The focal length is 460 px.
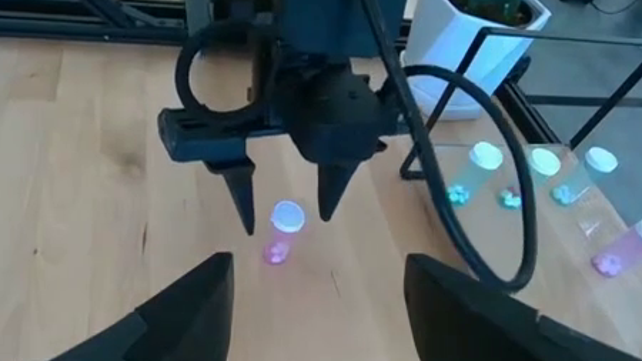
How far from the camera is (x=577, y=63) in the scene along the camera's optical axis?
2.767m

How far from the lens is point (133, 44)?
0.561 m

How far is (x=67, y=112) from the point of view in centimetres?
46.3

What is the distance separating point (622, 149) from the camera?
2308mm

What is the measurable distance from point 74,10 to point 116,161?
245 millimetres

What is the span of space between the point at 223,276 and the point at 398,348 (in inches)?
13.17

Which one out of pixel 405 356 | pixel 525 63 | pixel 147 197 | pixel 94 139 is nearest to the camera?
pixel 405 356

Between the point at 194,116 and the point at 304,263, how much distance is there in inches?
7.36

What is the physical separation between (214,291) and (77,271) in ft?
1.081

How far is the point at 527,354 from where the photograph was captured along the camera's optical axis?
6.5 centimetres

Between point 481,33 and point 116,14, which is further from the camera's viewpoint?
point 116,14

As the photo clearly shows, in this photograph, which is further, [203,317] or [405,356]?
[405,356]

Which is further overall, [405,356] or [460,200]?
[460,200]

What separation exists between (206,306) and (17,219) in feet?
1.246

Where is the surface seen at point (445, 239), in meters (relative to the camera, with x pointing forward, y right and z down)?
(0.486, 0.126, 0.060)

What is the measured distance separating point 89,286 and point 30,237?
2.75 inches

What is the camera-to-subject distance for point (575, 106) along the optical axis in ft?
8.086

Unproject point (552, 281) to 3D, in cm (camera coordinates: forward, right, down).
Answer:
(42.3, 20.2, 8.9)

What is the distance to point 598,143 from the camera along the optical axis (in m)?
2.286

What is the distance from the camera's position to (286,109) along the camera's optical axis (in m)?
0.292

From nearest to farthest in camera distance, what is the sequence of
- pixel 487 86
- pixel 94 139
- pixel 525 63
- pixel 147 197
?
pixel 147 197 < pixel 94 139 < pixel 487 86 < pixel 525 63

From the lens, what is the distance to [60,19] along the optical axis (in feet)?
1.748

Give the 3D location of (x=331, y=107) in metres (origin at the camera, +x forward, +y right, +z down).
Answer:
(0.262, 0.005, -0.040)
